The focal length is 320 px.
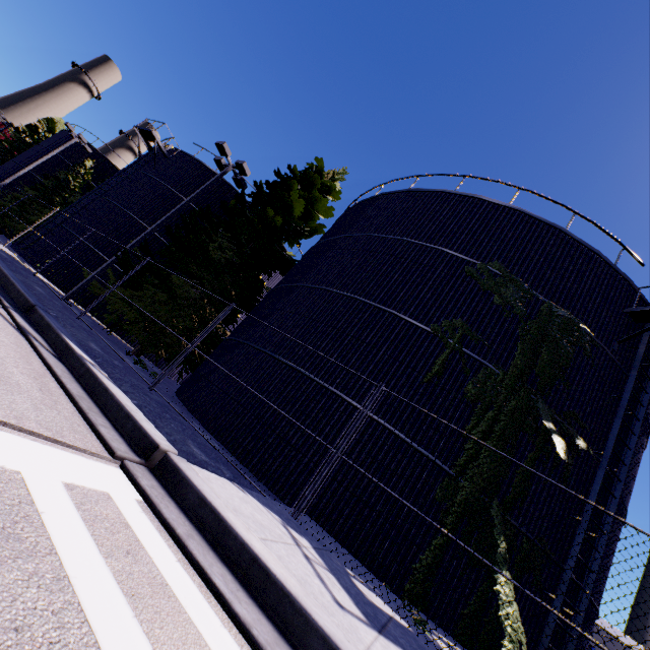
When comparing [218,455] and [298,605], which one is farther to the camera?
[218,455]

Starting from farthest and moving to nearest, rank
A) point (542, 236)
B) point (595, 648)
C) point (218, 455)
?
point (595, 648), point (542, 236), point (218, 455)

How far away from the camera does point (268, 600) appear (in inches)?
99.2

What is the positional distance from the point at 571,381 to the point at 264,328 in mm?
9812

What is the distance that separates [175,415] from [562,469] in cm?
1005

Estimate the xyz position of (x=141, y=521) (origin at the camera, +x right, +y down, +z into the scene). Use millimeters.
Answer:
(-1404, 1505, 2488)

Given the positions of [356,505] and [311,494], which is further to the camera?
[356,505]

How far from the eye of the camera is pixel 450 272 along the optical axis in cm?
1063

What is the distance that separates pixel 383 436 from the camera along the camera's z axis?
327 inches

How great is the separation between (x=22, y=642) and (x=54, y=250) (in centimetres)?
2444

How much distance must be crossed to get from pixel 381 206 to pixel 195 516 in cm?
1364

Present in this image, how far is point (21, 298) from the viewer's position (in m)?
6.19

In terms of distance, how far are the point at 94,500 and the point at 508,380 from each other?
371 inches

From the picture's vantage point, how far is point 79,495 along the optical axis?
2.20 meters

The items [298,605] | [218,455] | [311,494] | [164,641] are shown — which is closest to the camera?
[164,641]

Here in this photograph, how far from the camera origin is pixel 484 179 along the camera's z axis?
12703mm

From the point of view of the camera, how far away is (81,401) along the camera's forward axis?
147 inches

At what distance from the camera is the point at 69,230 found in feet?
66.3

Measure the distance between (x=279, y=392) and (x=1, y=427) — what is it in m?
7.38

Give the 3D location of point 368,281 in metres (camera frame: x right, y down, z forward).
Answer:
(1.48, -1.48, 11.15)

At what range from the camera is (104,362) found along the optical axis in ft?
24.0

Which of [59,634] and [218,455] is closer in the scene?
[59,634]

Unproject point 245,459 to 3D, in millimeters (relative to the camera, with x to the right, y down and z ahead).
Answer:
(-2095, 3536, 8539)
